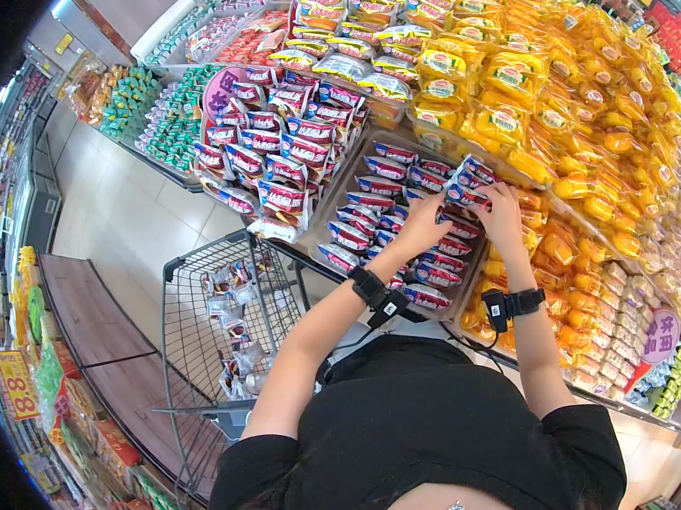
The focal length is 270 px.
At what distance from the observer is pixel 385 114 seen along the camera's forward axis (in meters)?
0.491

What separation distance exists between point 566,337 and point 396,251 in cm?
37.9

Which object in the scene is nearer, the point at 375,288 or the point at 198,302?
the point at 375,288

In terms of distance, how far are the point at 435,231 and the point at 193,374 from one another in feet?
2.742

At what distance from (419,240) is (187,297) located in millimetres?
808

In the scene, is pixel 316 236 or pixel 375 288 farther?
pixel 316 236

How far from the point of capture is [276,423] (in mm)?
236

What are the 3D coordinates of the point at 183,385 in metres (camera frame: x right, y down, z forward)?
(-0.509, 0.402, 0.664)

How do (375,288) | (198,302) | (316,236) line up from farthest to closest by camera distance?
(198,302) → (316,236) → (375,288)

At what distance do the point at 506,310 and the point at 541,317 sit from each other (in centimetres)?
5.8

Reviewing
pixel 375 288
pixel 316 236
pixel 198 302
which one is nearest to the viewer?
pixel 375 288

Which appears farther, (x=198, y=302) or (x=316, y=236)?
(x=198, y=302)

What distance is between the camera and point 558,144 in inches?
13.66

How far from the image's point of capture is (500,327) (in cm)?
35.0

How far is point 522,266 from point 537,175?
16.4 cm

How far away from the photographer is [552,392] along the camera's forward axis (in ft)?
0.791

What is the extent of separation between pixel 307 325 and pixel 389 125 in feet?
1.456

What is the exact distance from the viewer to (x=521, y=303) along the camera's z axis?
12.93 inches

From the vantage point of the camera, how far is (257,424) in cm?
23.5

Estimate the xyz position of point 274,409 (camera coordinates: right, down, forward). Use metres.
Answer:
(-0.078, 0.168, 0.254)

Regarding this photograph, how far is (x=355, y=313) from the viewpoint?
1.240 feet

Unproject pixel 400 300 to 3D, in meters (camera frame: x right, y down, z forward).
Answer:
(0.087, 0.067, 0.380)

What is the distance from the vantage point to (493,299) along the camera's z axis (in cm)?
35.5
